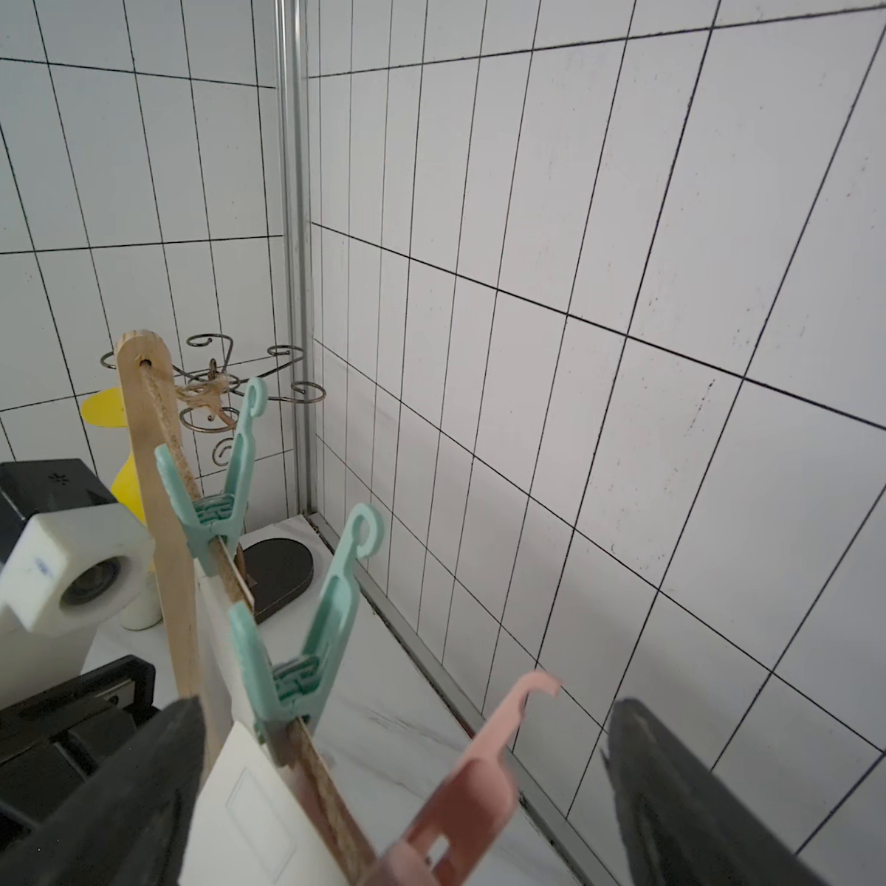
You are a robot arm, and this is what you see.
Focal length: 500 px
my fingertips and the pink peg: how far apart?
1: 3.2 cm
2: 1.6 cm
2
